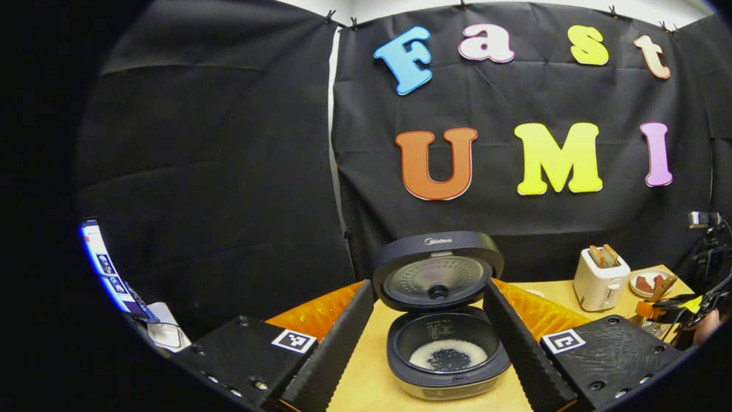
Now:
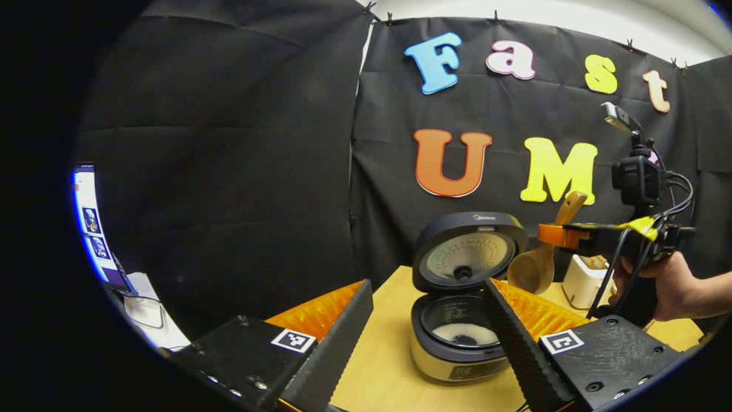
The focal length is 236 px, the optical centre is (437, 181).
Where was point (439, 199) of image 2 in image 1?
[430, 204]
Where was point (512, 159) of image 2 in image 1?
[503, 151]
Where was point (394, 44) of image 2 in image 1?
[363, 48]
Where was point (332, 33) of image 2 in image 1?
[293, 50]
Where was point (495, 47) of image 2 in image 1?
[466, 33]
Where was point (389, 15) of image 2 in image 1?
[353, 20]
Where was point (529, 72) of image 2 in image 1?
[507, 54]
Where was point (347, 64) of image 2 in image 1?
[315, 78]
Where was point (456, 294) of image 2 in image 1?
[436, 312]
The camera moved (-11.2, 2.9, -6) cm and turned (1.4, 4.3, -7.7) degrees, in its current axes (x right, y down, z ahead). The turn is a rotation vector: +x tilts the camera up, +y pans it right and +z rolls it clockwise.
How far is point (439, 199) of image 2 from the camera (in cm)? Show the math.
In image 1: (430, 204)
Lens distortion: small
Corrected for the turn = (430, 204) rotated by (-1.4, -4.3, 7.7) degrees = (409, 208)
Parallax in x = 409 - 439 = -30 px
Pixels from centre = 409 - 437 = -28 px
Depth = (focal length · move right - pixels from centre · move ahead) / parallax = (236 · (-11.2) - (-28) · (-6)) / (-30) = (-2643.2 - 168) / (-30) = -2811.2 / (-30) = 93.7 cm
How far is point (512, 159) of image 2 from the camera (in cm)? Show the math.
In image 1: (503, 151)
Lens distortion: small
Corrected for the turn = (503, 151) rotated by (-1.4, -4.3, 7.7) degrees = (487, 165)
Parallax in x = 487 - 512 = -25 px
Pixels from centre = 487 - 437 = 50 px
Depth = (focal length · move right - pixels from centre · move ahead) / parallax = (236 · (-11.2) - 50 · (-6)) / (-25) = (-2643.2 - (-300)) / (-25) = -2343.2 / (-25) = 93.7 cm
